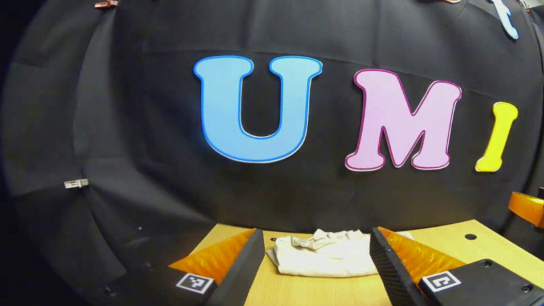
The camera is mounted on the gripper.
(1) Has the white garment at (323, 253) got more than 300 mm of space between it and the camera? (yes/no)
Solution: yes
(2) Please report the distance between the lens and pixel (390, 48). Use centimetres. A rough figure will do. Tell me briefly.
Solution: Along the camera's viewing axis, pixel (390, 48) is 46 cm out.
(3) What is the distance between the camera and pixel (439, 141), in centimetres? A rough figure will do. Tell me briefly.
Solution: In camera coordinates, pixel (439, 141) has a depth of 49 cm.
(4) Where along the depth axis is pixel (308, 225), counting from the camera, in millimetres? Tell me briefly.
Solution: The estimated depth of pixel (308, 225) from the camera is 691 mm.
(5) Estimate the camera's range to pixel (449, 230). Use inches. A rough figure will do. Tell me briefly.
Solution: Pixel (449, 230) is at a depth of 24 in.
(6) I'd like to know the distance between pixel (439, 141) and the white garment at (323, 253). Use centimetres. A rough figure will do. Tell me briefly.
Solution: The vector from pixel (439, 141) to the white garment at (323, 253) has a length of 53 cm.
